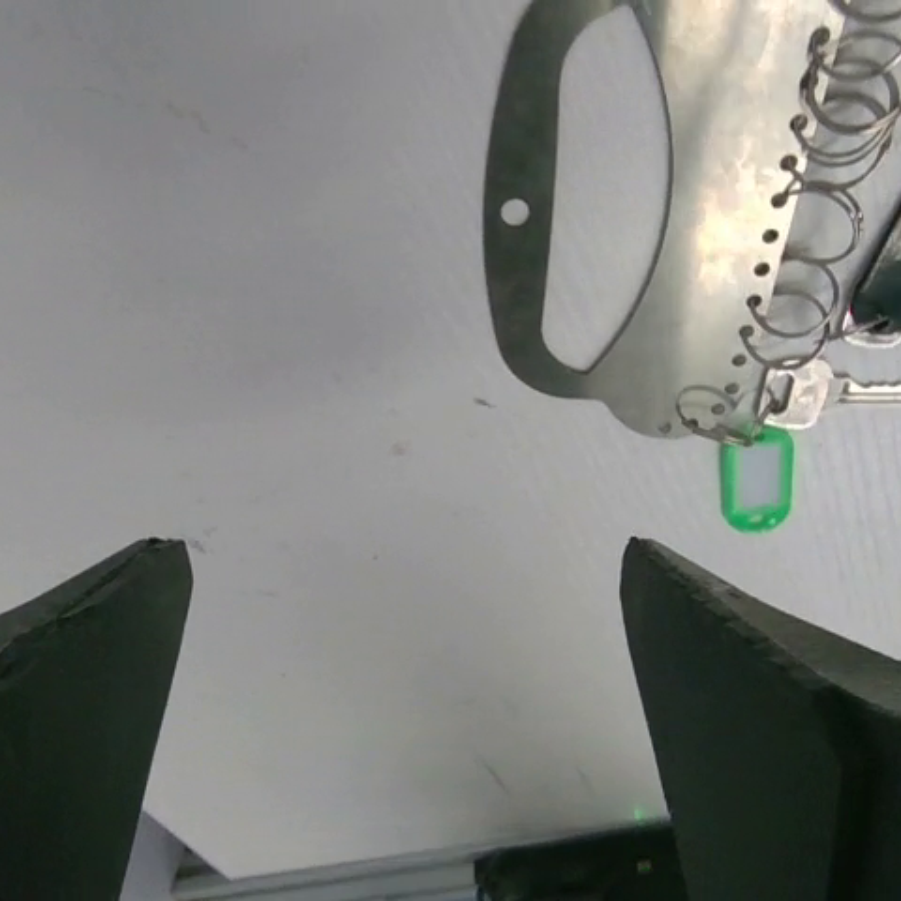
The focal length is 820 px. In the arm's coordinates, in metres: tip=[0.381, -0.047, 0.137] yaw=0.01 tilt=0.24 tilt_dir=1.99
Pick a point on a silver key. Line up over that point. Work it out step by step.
Silver key: pixel (821, 385)
Where the gripper would land: (445, 265)
Error right in the image ≈ 0.122 m
Error up in the image ≈ -0.035 m
Image right, in the arm's axes = (cos(yaw), sin(yaw)) = (cos(0.01), sin(0.01)) = (1.000, 0.010)
Image up, in the arm's axes = (-sin(yaw), cos(yaw)) = (-0.010, 1.000)
Move = error right × image right + error up × image up = 0.122 × (1.000, 0.010) + (-0.035) × (-0.010, 1.000) = (0.122, -0.034) m
Target = tip + move = (0.381, -0.047) + (0.122, -0.034) = (0.503, -0.081) m
Distance to move = √(0.122² + (-0.034)²) = 0.127 m
Already lined up (within 0.02 m)? 0.127 ≥ 0.02, so no
